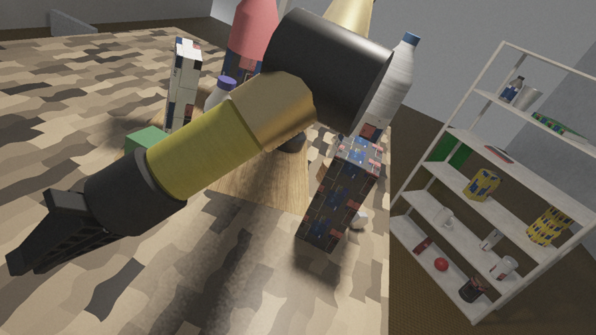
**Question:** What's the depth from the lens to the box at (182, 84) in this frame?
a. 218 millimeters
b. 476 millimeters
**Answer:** b. 476 millimeters

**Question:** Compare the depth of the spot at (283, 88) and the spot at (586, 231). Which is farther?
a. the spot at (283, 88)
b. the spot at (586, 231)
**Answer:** b. the spot at (586, 231)

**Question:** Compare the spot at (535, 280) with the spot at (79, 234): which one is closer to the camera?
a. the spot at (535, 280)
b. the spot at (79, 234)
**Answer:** b. the spot at (79, 234)

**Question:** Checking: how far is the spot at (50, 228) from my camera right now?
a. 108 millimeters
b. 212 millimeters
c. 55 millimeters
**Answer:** b. 212 millimeters

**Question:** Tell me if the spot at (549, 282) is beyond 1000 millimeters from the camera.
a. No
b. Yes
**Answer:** b. Yes

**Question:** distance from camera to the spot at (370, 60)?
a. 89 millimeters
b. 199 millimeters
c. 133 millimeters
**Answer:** b. 199 millimeters

